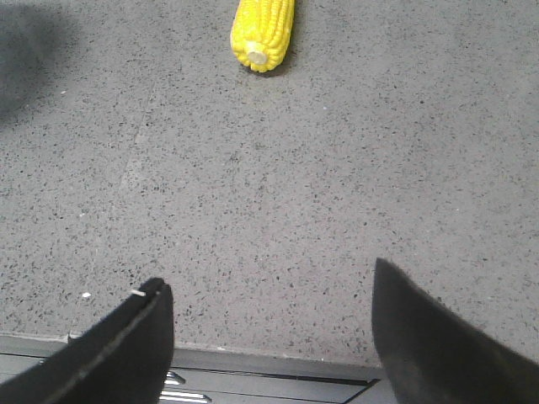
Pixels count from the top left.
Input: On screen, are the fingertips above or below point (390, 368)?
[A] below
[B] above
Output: [B]
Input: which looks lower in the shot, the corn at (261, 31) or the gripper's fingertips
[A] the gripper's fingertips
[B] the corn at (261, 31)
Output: [A]
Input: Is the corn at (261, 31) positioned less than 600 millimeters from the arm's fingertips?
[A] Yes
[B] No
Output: [A]
